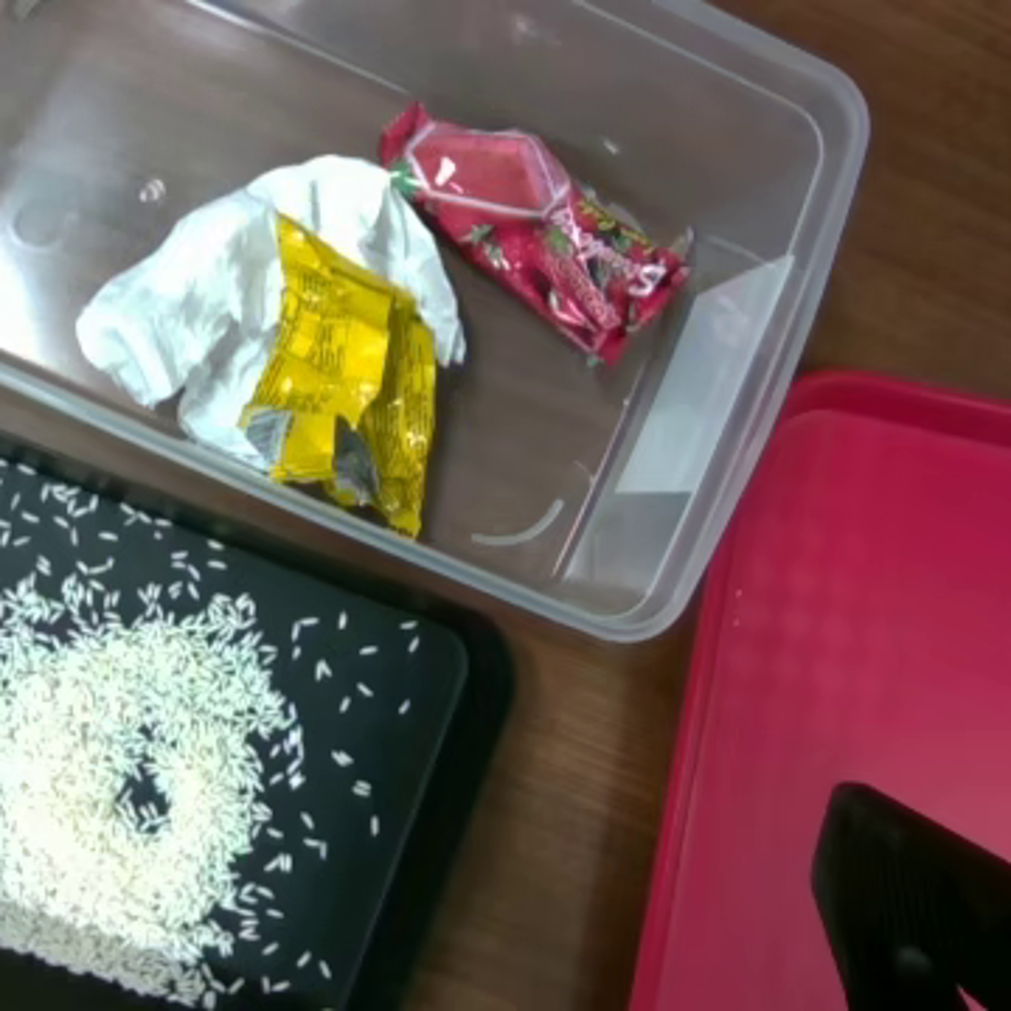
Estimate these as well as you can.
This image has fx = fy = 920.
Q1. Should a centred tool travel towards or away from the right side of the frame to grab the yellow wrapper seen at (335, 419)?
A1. away from

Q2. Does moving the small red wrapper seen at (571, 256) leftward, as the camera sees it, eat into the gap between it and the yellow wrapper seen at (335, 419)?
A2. yes

